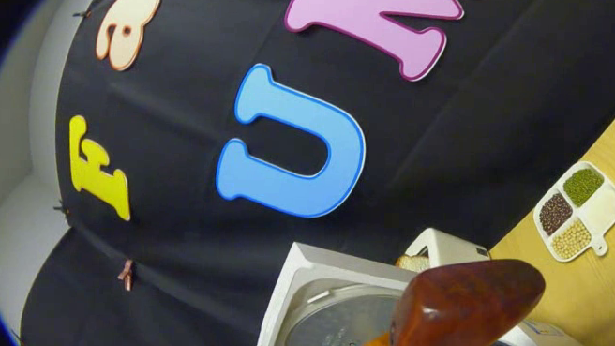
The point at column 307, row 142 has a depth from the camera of 59 cm.
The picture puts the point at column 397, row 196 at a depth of 59 cm.
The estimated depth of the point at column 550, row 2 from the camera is 34 cm.
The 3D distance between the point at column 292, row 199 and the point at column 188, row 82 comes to 37 cm.
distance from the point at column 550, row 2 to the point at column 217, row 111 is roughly 71 cm
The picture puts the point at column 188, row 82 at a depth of 60 cm.
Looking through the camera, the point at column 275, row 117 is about 58 cm away.
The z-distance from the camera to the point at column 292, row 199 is 64 cm.
